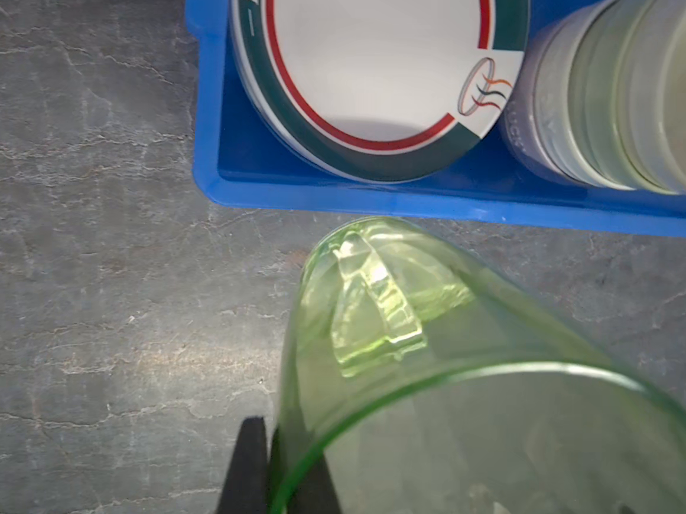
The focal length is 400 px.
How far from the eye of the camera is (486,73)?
0.289 meters

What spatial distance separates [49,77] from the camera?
0.223 metres

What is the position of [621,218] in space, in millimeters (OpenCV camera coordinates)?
(170, -25, 287)

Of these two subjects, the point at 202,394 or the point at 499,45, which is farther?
the point at 202,394

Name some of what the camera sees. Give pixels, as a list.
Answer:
- translucent green cup [462,388]

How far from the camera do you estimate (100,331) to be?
26.9 cm

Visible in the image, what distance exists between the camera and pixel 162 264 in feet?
0.905

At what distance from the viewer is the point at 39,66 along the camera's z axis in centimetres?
21.9

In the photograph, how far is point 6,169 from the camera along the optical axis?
8.82 inches

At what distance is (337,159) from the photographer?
0.823ft

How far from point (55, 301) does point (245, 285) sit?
0.447ft

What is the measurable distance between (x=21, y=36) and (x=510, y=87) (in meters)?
0.326

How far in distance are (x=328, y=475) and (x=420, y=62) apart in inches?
10.31

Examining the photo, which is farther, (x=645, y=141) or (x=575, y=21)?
(x=575, y=21)

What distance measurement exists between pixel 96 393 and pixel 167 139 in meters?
0.184

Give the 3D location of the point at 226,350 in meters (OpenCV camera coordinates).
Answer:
(-0.092, 0.068, 0.309)

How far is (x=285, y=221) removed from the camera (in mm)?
305

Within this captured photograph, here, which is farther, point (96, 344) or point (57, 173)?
point (96, 344)
